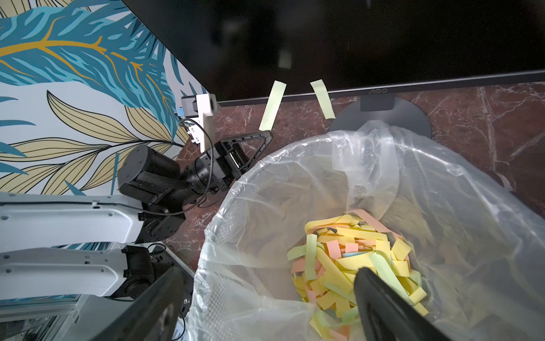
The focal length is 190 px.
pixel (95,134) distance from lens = 54cm
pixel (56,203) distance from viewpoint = 25cm
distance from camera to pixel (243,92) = 36cm
